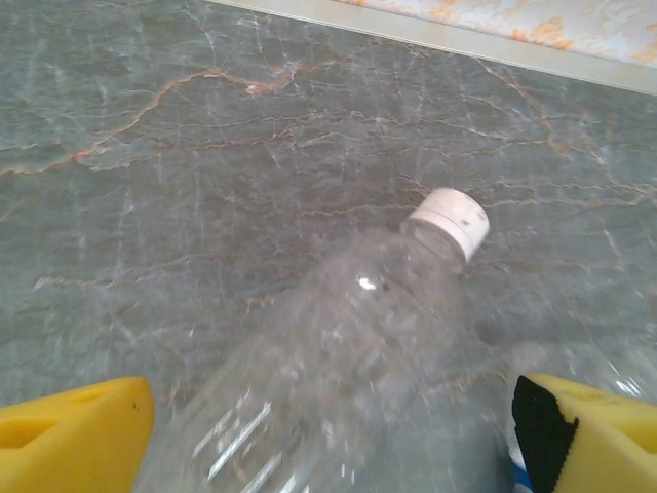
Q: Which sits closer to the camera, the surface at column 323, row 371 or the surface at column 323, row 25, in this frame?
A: The surface at column 323, row 371.
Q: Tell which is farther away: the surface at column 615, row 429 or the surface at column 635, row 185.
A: The surface at column 635, row 185.
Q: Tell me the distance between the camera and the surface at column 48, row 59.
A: Approximately 8.6 inches.
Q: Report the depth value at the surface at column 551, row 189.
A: Approximately 8.8 inches.
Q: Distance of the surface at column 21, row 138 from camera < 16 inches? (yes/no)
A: Yes.
